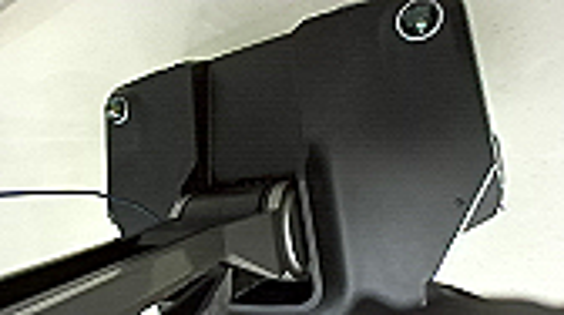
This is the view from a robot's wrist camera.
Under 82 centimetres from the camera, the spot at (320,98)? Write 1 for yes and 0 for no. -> 1
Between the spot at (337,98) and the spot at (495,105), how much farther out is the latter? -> 16.0 centimetres
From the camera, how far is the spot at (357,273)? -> 39.2 centimetres
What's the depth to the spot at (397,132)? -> 39.1 centimetres
